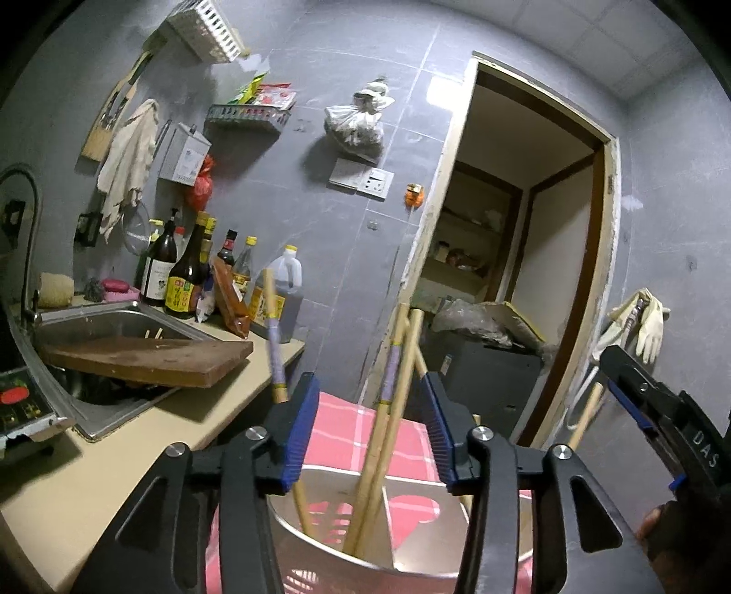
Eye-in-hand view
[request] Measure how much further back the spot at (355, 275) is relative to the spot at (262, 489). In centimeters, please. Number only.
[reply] 71.0
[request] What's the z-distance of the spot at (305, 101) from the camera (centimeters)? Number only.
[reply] 71.8
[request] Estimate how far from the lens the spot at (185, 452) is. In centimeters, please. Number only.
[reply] 6.4
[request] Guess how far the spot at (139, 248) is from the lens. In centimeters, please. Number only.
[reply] 55.5
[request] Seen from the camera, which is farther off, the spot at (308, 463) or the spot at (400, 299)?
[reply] spot at (400, 299)
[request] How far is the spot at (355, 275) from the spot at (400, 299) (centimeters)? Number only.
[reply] 14.4
